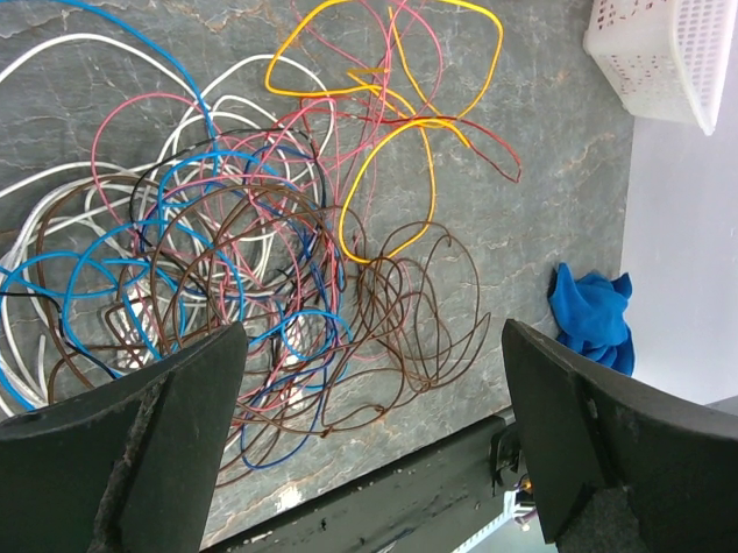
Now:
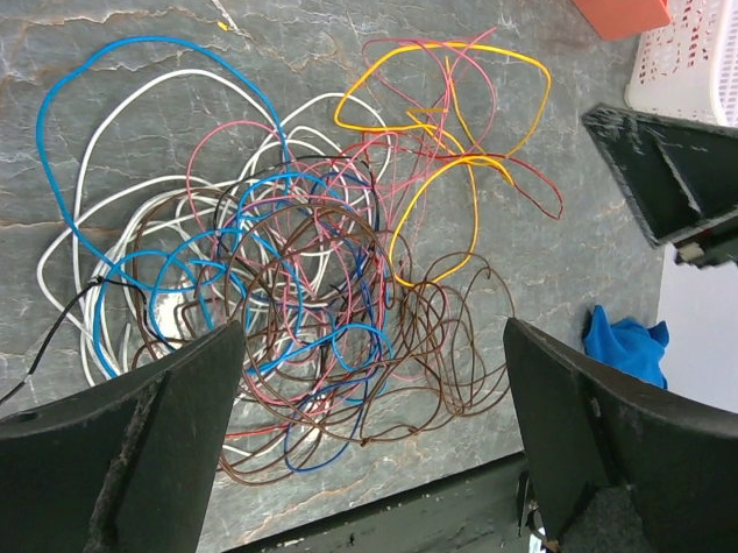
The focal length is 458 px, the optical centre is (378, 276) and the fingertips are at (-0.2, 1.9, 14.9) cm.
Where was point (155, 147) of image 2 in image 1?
[49, 130]
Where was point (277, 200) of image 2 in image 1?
[206, 183]
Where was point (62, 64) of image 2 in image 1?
out of view
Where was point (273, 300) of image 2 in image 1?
[211, 293]
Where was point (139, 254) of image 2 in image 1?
[43, 257]
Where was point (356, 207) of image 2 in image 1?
[299, 183]
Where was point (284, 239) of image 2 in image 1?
[218, 224]
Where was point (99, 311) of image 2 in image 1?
[4, 325]
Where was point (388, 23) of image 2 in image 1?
out of view
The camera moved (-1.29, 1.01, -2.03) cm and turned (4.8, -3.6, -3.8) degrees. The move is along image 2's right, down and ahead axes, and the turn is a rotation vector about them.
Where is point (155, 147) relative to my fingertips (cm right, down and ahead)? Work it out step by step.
In image 1: (49, 130)
Lens distortion: small
Without the rotation = (49, 130) rotated by (-4.8, 3.6, 3.8) degrees = (106, 157)
Shift in x = 106 - 155 = -49 px
Pixels from centre = 106 - 378 = -272 px
Depth = (focal length * move right - pixels from centre * move ahead) / shift = (458 * (-1.29) - (-272) * (-2.03)) / (-49) = (-590.82 - 552.16) / (-49) = -1142.98 / (-49) = 23.3 cm
Right of the camera: about -11.5 cm
Down from the camera: about -6.6 cm
Offset = (right, down, depth) - fingertips = (-11.5, -6.6, 23.3) - (-0.2, 1.9, 14.9) = (-11.3, -8.5, 8.4) cm
Between the fingers? no
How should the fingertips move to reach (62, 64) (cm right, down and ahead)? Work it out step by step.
In image 1: out of view, so can't triangulate
Estimated depth: about 19.6 cm
Right of the camera: about -13.7 cm
Down from the camera: about -9.2 cm
Offset = (right, down, depth) - fingertips = (-13.7, -9.2, 19.6) - (-0.2, 1.9, 14.9) = (-13.5, -11.1, 4.7) cm
Between the fingers? no
